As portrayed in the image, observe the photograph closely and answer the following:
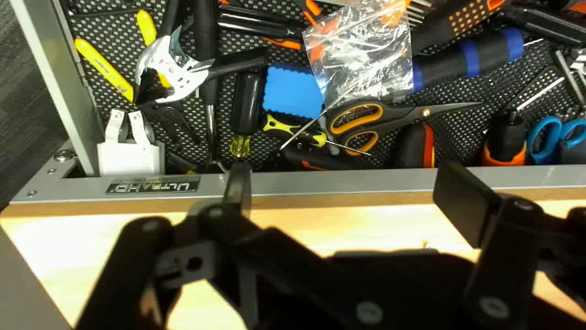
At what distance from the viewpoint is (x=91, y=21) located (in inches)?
13.99

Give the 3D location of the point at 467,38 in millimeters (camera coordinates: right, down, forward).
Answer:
(190, -140, 369)

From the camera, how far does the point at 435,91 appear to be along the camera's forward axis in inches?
16.58

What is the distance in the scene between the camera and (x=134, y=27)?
1.180 ft

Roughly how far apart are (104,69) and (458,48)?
0.391 metres

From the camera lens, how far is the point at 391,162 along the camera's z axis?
453 millimetres

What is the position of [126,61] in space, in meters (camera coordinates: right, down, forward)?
(-0.190, -0.119, 0.381)

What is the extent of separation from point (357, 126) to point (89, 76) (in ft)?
1.065

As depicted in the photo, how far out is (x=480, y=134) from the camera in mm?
466

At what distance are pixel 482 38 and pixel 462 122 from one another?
0.126 metres

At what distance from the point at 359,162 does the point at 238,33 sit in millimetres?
229

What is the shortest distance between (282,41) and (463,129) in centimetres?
27.6

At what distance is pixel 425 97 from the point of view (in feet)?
1.401

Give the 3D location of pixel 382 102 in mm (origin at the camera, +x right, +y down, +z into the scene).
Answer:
(105, -75, 398)

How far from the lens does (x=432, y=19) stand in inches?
13.69

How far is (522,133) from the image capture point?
43.2 cm

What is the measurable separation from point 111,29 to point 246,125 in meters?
0.175

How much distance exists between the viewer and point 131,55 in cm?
37.8
